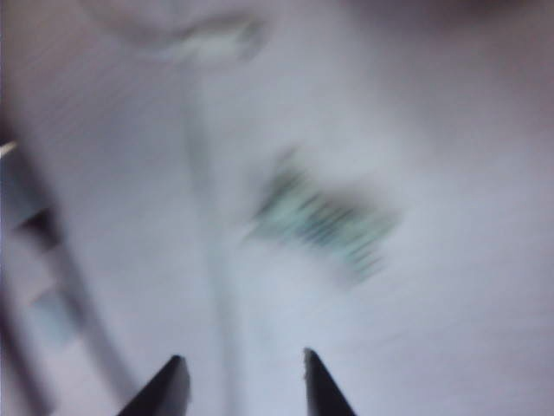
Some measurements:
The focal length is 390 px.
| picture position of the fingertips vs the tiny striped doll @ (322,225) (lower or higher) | lower |
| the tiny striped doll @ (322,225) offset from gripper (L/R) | right by 2.5 centimeters |
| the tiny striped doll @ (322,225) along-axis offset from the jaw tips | 8.6 centimeters |
